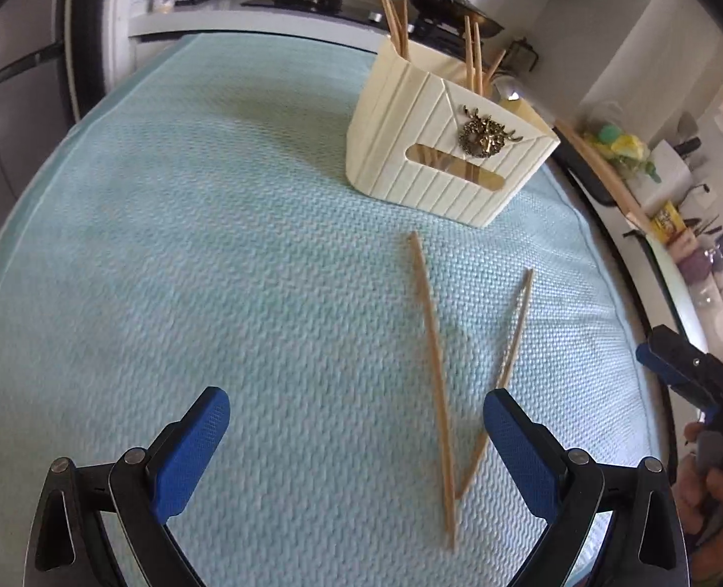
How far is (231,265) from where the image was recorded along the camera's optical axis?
0.627 ft

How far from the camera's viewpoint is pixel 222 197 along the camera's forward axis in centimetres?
21.7

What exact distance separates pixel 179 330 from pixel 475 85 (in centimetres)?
35.4

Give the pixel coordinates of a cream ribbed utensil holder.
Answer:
[432,137]

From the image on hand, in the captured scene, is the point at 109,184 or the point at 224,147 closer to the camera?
the point at 109,184

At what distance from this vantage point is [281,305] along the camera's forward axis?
0.189 m

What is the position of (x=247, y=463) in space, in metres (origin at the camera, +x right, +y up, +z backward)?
(-0.059, -0.088, -0.135)

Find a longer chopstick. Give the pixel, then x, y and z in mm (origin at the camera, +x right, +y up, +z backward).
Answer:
[436,371], at (50, -51, -196)

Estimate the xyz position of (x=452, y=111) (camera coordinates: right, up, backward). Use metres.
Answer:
(0.066, 0.132, -0.188)

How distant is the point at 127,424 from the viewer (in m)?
0.120

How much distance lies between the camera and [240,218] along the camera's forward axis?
0.212 metres

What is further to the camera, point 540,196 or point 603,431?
point 540,196

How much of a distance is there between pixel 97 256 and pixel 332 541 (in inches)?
9.30

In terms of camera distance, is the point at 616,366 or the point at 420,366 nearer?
the point at 420,366

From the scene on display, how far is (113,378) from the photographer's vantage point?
12.9 centimetres

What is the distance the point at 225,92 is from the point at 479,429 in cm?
44.1

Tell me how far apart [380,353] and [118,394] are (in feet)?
0.536

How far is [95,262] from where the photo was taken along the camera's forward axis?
15.5 centimetres

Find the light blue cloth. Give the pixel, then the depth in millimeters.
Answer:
(207, 272), 183 millimeters

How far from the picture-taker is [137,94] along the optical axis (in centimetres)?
25.9
